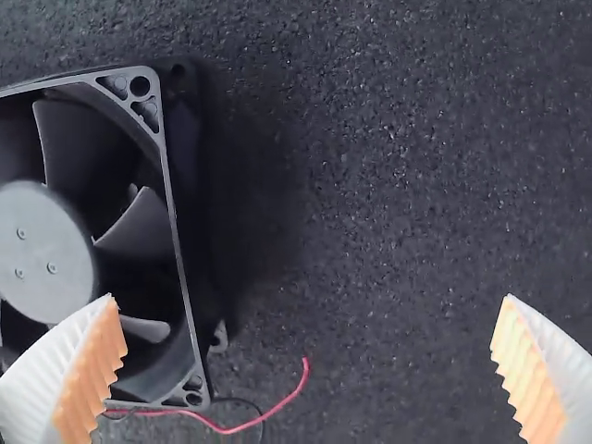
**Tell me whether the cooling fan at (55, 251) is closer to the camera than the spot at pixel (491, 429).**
yes

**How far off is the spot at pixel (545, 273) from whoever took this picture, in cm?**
14.4 centimetres

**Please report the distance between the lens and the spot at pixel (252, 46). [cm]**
12.6 centimetres

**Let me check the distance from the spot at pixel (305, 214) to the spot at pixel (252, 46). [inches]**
1.9 inches

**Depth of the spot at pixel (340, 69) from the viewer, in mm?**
127 millimetres

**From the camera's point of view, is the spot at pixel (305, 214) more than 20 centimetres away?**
no

